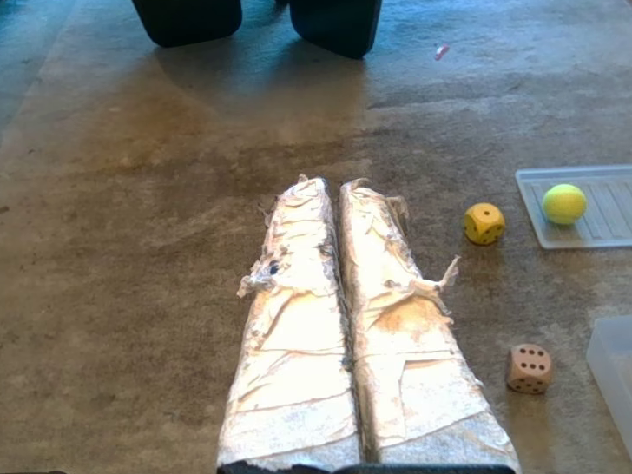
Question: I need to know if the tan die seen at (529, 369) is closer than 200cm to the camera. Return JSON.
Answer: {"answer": true}

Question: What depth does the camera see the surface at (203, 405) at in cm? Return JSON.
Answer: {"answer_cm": 76.9}

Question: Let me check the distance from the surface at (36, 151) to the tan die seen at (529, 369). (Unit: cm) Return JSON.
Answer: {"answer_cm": 101.8}

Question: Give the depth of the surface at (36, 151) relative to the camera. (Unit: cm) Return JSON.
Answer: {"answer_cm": 114.6}

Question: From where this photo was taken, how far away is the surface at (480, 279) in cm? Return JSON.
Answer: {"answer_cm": 89.4}

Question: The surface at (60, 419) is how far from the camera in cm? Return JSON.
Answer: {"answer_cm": 76.1}

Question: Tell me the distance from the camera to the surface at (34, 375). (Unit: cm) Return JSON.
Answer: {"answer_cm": 80.7}

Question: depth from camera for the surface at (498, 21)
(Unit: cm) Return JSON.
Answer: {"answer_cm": 141.9}

